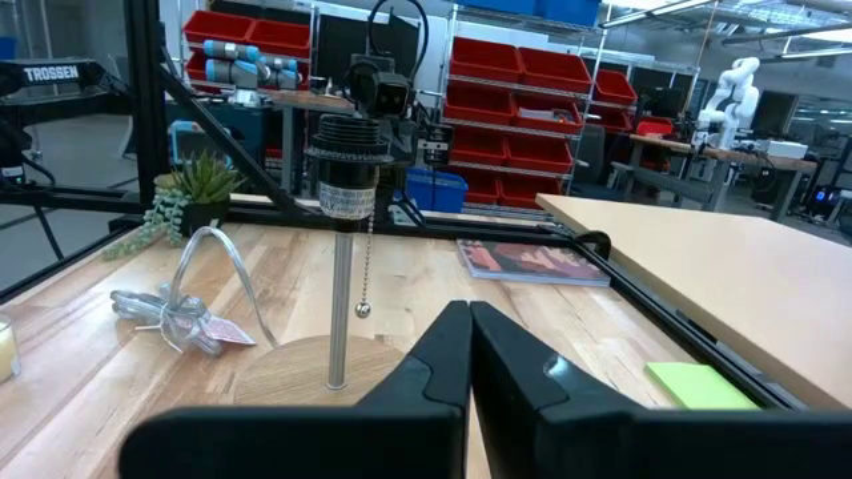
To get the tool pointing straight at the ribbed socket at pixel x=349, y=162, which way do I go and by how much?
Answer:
Left 5.5 cm / up 1.2 cm.
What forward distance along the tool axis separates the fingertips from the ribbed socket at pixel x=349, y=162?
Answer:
14.5 cm.
